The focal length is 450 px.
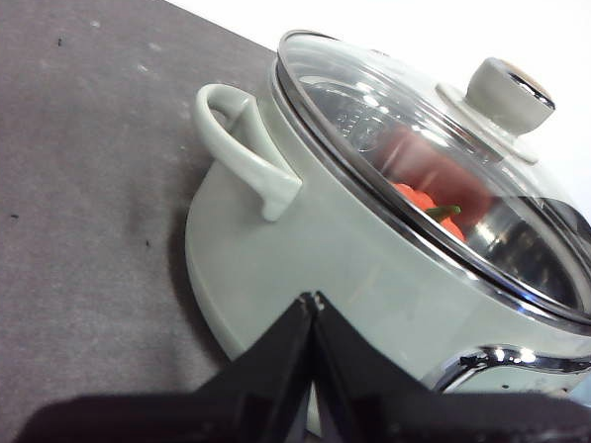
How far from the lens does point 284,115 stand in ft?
0.67

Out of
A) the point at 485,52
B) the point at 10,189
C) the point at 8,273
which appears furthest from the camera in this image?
the point at 485,52

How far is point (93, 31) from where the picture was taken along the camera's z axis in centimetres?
47.5

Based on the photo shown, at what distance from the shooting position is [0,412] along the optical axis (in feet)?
0.60

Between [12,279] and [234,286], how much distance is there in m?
0.11

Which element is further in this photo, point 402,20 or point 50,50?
point 402,20

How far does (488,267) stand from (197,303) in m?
0.17

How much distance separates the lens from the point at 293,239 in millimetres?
195

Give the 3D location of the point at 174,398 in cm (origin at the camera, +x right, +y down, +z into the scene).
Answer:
(-1.5, 2.2, 5.7)

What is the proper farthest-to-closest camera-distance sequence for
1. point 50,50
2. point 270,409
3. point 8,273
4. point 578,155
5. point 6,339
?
point 578,155 > point 50,50 > point 8,273 > point 6,339 > point 270,409

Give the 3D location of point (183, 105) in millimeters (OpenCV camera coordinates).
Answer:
(-112, -116, 453)

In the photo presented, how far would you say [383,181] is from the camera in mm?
174

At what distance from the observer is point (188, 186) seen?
1.165 ft

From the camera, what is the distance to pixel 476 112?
0.26m

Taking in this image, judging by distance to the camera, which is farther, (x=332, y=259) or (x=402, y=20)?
(x=402, y=20)

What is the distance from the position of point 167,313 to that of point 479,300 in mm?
168

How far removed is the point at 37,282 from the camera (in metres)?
0.23

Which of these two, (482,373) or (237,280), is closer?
(482,373)

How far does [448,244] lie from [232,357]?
0.408 ft

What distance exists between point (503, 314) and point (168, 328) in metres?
0.17

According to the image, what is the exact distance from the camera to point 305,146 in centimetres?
19.0

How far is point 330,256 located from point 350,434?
0.11 m

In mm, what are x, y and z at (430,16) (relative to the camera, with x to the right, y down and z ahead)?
(237, -362, 783)
